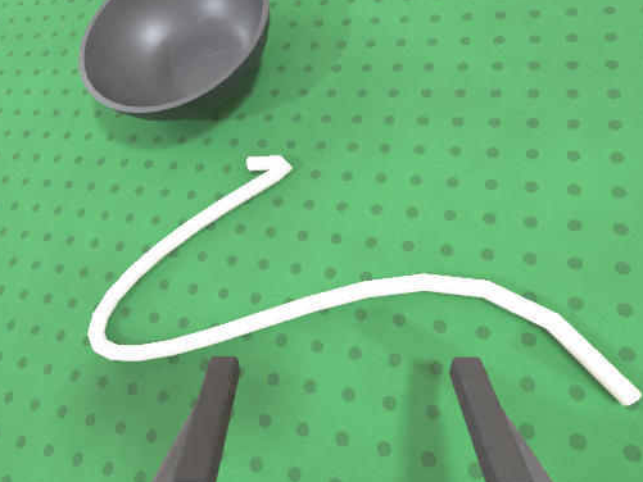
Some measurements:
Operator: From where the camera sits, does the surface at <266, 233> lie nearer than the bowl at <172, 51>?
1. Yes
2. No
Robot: 1
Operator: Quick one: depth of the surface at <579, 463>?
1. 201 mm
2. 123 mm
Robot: 2
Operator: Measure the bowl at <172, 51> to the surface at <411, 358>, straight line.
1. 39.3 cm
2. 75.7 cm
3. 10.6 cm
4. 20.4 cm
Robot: 4
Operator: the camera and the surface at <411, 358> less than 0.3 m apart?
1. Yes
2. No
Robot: 1
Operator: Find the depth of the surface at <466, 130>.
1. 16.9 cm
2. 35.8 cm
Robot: 1
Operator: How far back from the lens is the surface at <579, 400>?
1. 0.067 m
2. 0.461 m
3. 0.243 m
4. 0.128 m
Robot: 4
